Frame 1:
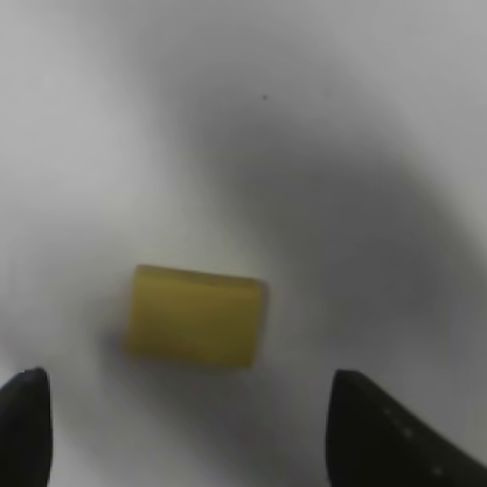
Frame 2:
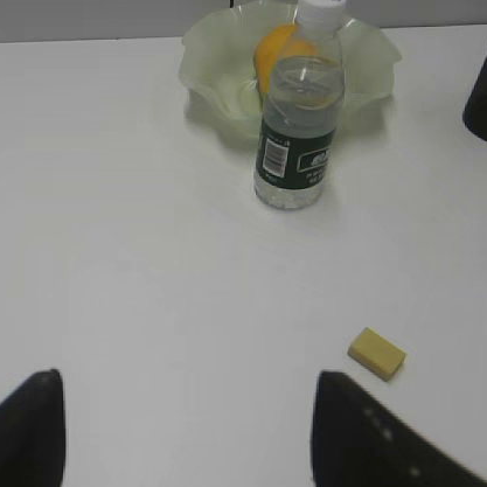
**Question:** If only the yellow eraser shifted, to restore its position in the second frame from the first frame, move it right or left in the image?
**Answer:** right

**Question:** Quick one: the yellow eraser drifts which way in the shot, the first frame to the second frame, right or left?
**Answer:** right

